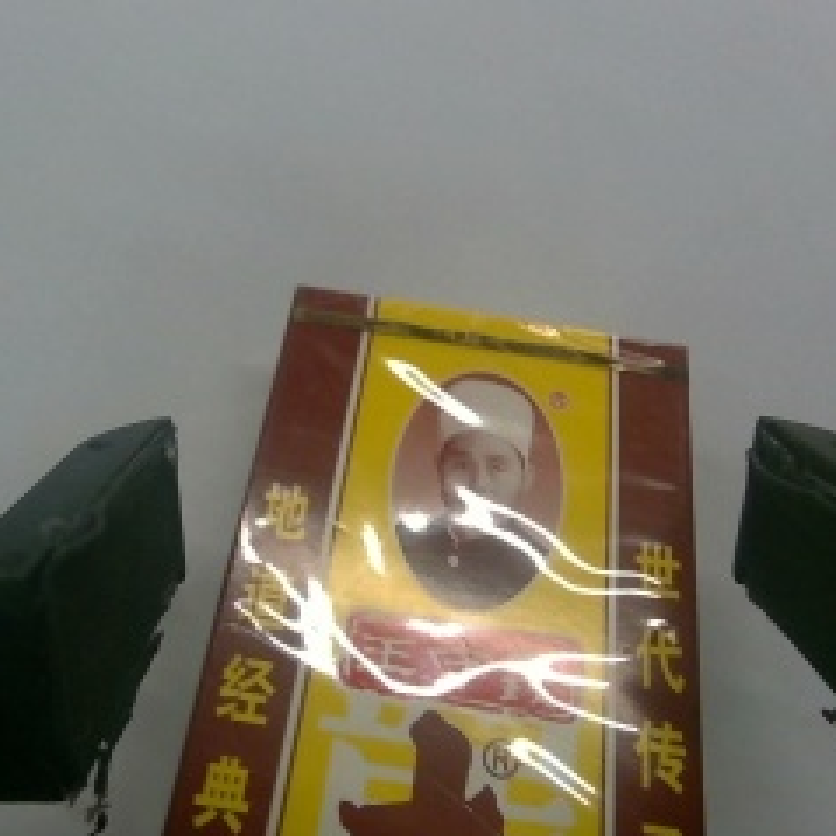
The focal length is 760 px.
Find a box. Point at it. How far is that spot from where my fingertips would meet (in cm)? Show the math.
Where the fingertips would meet: at (454, 463), depth ≈ 11.2 cm
Box: at (449, 680), depth ≈ 9.0 cm
Forward = object depth − fingertip depth = 9.0 − 11.2 = -2.2 cm
Right of the fingertips ≈ -0.2 cm
Down from the fingertips ≈ 2.4 cm
Distance = √(forward² + right² + down²) = √((-2.2)² + (-0.2)² + 2.4²) = 3.3 cm
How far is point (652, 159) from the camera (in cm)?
16.5
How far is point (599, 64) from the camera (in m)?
0.177
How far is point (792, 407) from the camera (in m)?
0.141
